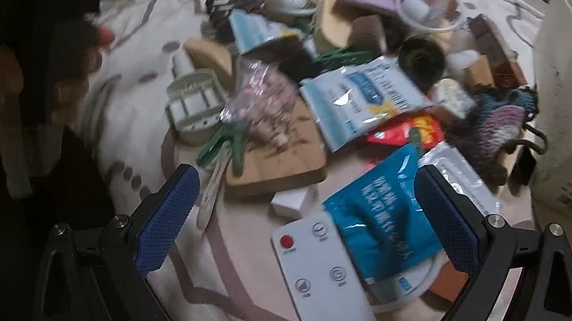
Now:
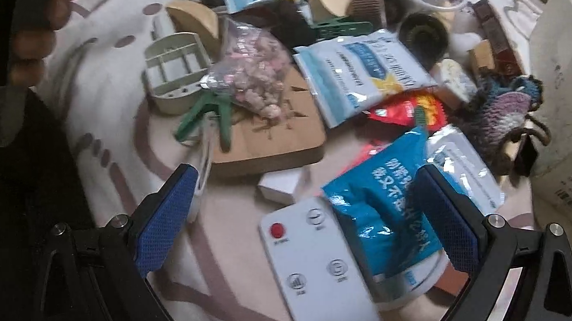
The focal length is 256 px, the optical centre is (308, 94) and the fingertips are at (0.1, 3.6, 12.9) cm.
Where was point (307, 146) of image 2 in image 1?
[309, 169]
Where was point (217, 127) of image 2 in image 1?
[231, 154]
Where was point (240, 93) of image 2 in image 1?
[252, 125]
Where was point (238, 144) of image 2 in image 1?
[250, 169]
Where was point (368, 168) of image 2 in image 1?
[360, 185]
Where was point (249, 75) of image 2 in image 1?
[260, 108]
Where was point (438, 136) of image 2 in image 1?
[432, 153]
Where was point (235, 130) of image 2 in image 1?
[248, 157]
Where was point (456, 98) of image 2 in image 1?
[452, 116]
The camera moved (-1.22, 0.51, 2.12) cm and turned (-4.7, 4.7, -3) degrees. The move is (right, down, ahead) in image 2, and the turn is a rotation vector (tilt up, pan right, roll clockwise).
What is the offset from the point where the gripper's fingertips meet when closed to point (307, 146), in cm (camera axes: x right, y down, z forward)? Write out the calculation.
Match in image 1: (309, 169)
Lens distortion: small
Corrected for the turn = (309, 169) rotated by (4.7, -4.7, 3) degrees = (285, 146)
Disparity in x = 285 - 307 = -22 px
Pixels from centre = 285 - 308 = -23 px
Depth = (focal length * move right - pixels from centre * move ahead) / disparity = (256 * (-1.22) - (-23) * 2.12) / (-22) = (-312.32 - (-48.76)) / (-22) = -263.56 / (-22) = 12.0 cm
Right of the camera = (x - centre x) * depth / focal length = (307 - 308) * 12.0 / 256 = 0.0 cm
Down from the camera = (y - centre y) * depth / focal length = (146 - 94) * 12.0 / 256 = 2.4 cm
From the fingertips = (right, down, depth) - fingertips = (0.0, 2.4, 12.0) - (0.1, 3.6, 12.9) = (-0.1, -1.2, -0.9) cm
Between the fingers? maybe
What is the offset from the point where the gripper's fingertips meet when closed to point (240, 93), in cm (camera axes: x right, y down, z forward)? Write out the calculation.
Match in image 1: (252, 125)
Lens distortion: small
Corrected for the turn = (252, 125) rotated by (4.7, -4.7, 3) degrees = (229, 101)
Disparity in x = 229 - 240 = -11 px
Pixels from centre = 229 - 308 = -79 px
Depth = (focal length * move right - pixels from centre * move ahead) / disparity = (256 * (-1.22) - (-79) * 2.12) / (-11) = (-312.32 - (-167.48)) / (-11) = -144.84 / (-11) = 13.2 cm
Right of the camera = (x - centre x) * depth / focal length = (240 - 308) * 13.2 / 256 = -3.5 cm
Down from the camera = (y - centre y) * depth / focal length = (93 - 94) * 13.2 / 256 = -0.1 cm
From the fingertips = (right, down, depth) - fingertips = (-3.5, -0.1, 13.2) - (0.1, 3.6, 12.9) = (-3.6, -3.7, 0.3) cm
Between the fingers? no
